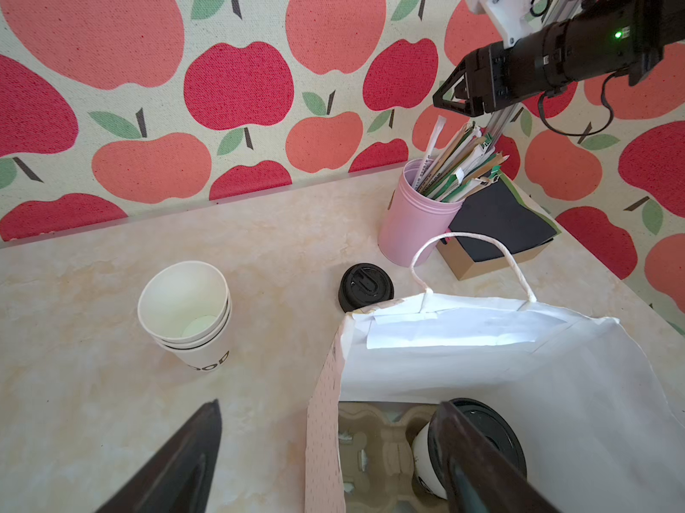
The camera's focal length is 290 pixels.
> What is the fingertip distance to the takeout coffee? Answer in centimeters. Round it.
26 cm
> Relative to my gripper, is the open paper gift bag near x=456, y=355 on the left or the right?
Right
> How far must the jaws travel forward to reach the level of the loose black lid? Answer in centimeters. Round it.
33 cm
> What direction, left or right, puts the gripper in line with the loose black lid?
Right
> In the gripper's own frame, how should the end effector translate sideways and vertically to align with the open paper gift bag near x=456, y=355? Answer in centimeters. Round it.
12 cm right; 11 cm down
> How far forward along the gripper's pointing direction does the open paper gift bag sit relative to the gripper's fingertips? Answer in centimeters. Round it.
13 cm
